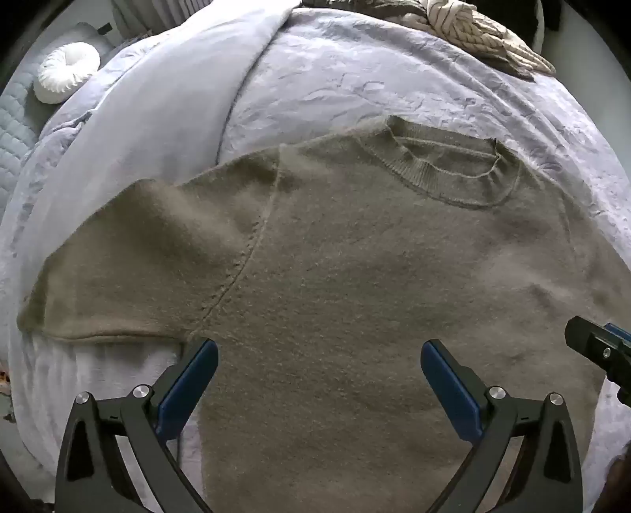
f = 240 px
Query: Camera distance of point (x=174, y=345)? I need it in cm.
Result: 21.7 cm
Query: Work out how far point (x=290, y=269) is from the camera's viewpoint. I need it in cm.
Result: 23.0 cm
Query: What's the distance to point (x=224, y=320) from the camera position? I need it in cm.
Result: 21.9 cm
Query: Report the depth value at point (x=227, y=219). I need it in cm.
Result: 24.4 cm
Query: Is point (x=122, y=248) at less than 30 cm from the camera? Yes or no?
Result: yes
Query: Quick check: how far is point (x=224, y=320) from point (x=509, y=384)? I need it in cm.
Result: 30.2 cm
